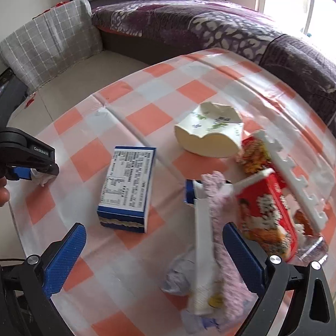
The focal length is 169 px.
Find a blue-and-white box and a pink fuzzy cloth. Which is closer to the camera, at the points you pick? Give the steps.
Blue-and-white box: at (128, 188), depth ≈ 19.2 cm
Pink fuzzy cloth: at (216, 200), depth ≈ 14.6 cm
Depths: 14.6 < 19.2
Closer: pink fuzzy cloth
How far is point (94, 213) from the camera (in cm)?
20.4
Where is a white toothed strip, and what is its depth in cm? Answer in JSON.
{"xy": [294, 188], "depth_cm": 14.2}
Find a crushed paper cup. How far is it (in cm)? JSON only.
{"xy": [210, 134], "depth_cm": 18.1}
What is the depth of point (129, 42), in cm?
71.5
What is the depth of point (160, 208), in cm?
20.1
